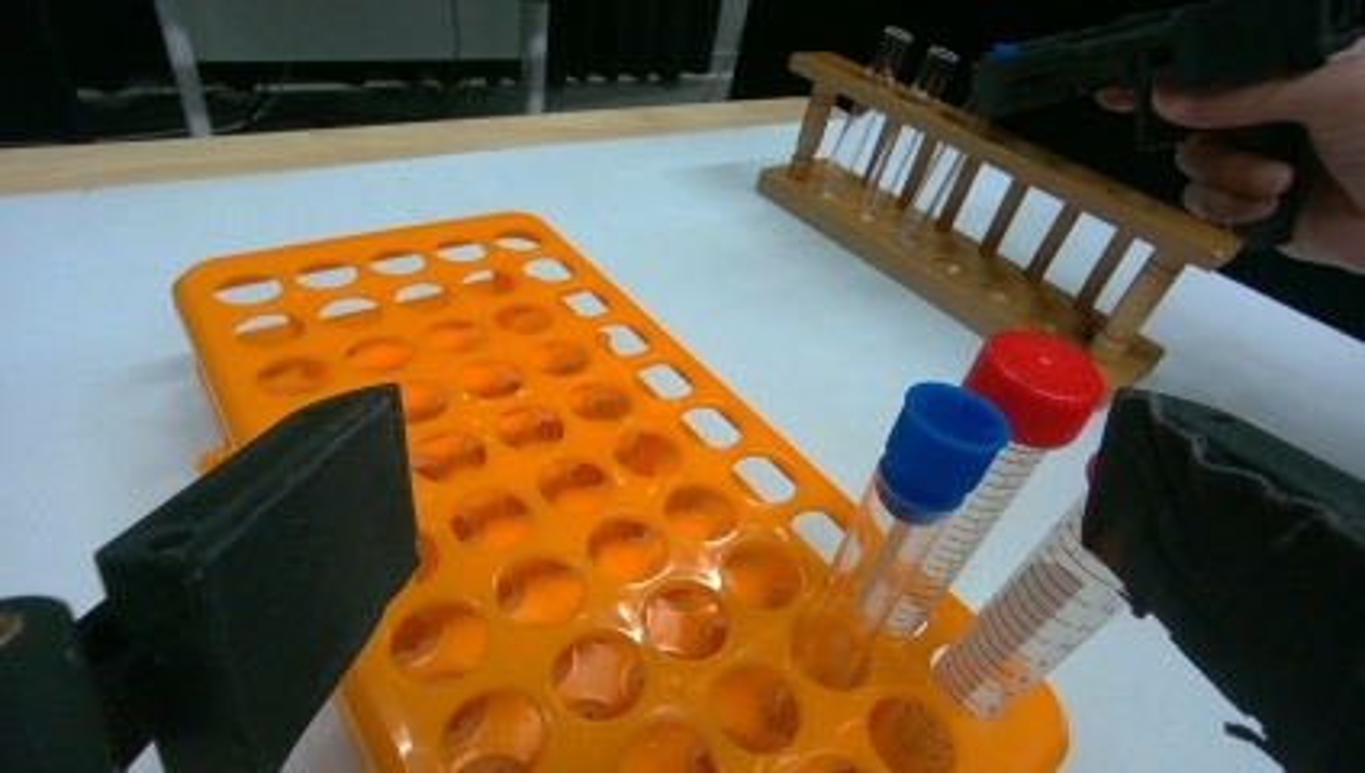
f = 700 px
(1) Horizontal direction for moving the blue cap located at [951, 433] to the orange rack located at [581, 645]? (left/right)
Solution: left
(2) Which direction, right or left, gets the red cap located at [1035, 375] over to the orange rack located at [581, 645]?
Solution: left
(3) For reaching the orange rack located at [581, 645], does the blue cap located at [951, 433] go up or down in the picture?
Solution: down
